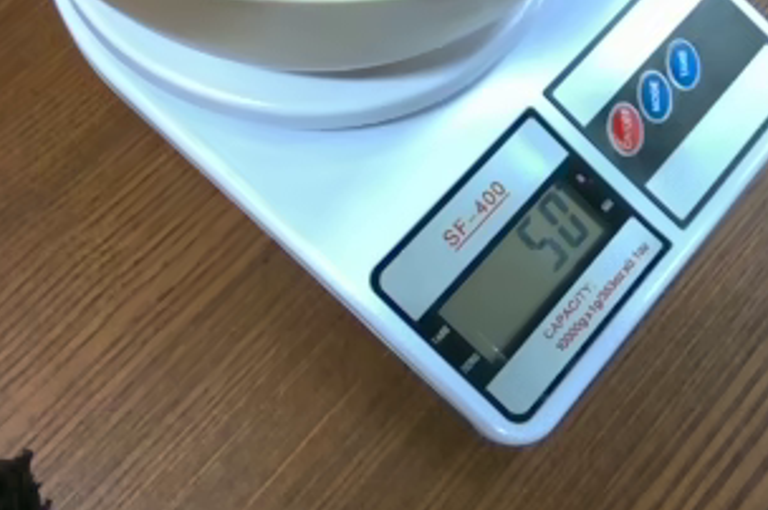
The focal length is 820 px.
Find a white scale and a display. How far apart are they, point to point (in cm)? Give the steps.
White scale: at (496, 185), depth ≈ 22.3 cm
Display: at (534, 261), depth ≈ 22.1 cm
Gap across the image ≈ 2.3 cm
Depth gap = 22.3 - 22.1 = 0.2 cm
Distance = √(gap across the image² + depth gap²) = √(2.3² + 0.2²) = 2.3 cm
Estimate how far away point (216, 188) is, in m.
0.236
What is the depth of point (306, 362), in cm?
22.6
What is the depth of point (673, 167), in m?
0.236
